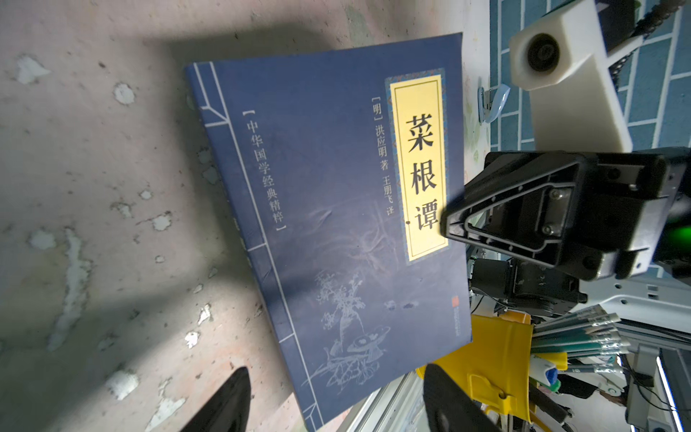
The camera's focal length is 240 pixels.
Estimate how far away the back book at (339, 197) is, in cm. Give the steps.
Actual size ~ 17.2 cm
Edge pixels: (323, 52), (362, 397)
Size in the image = sqrt((362 - 323)**2 + (397 - 52)**2) = 347 px
Depth = focal length * actual size / size in the image = 240 * 17.2 / 347 = 11.9 cm
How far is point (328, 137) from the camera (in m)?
0.109
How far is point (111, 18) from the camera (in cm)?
9.2
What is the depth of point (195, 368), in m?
0.120
